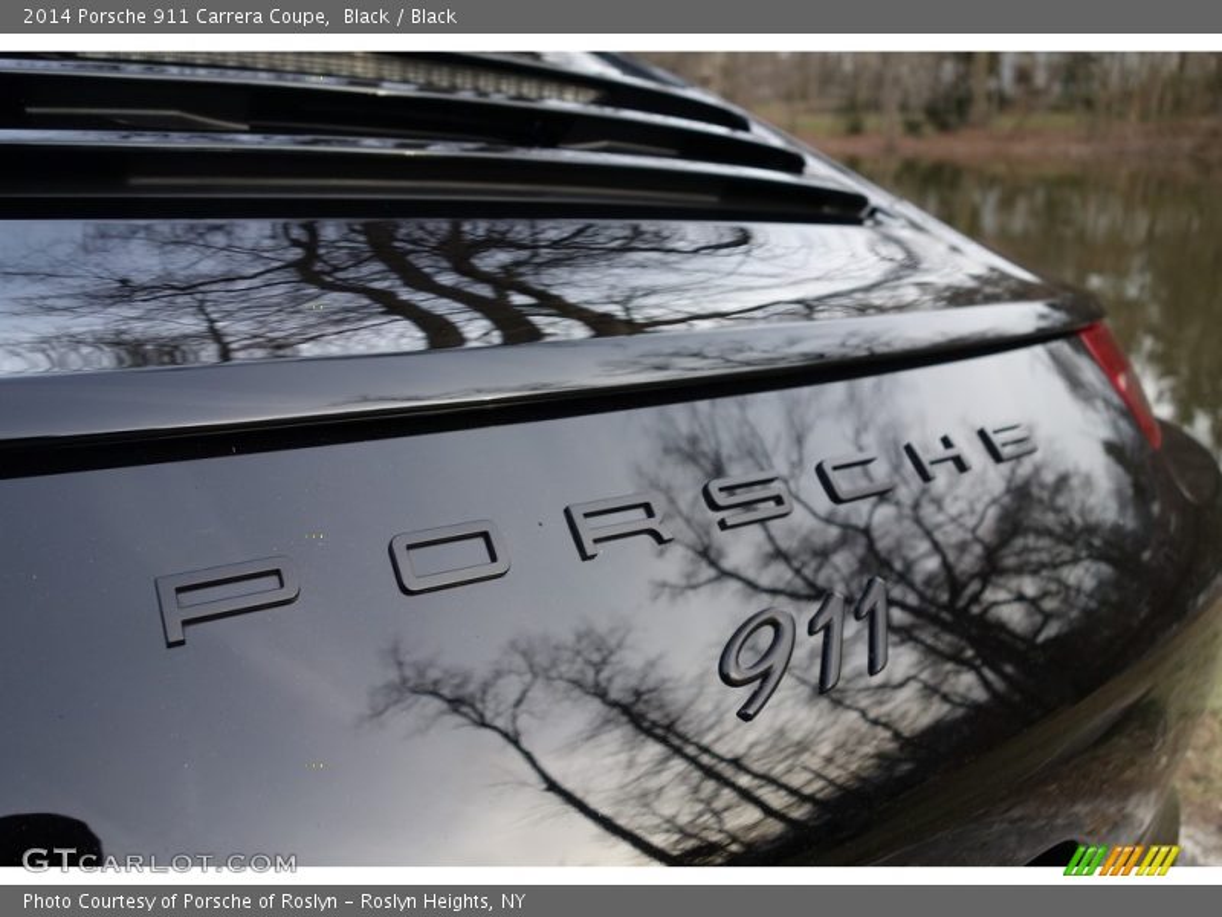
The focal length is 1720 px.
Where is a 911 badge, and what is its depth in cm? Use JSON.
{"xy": [787, 638], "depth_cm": 101.6}
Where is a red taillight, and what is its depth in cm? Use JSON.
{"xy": [1121, 378], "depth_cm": 135.8}
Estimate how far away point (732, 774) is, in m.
0.970
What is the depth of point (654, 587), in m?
0.990
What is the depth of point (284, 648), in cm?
90.0
